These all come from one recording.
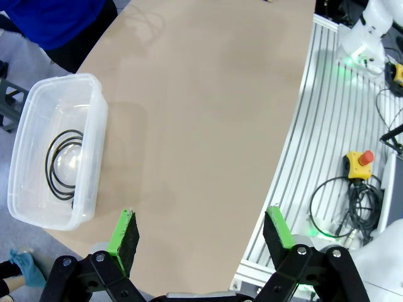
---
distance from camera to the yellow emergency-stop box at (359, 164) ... 56.4 cm
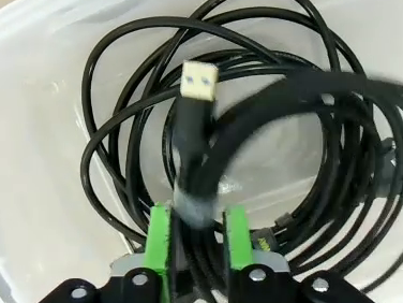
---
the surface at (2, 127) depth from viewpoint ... 20.5 cm
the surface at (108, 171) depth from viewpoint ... 23.2 cm
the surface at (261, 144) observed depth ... 24.9 cm
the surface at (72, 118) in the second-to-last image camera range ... 52.6 cm
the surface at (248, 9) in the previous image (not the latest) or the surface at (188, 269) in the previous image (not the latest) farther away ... the surface at (248, 9) in the previous image (not the latest)
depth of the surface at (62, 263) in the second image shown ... 25.5 cm
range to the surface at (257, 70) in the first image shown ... 54.7 cm
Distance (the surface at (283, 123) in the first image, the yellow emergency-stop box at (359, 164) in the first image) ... 30.2 cm
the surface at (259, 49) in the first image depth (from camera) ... 56.3 cm
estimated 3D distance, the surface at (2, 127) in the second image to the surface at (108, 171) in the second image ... 6.9 cm
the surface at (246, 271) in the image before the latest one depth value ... 57.3 cm
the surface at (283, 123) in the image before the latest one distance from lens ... 51.2 cm
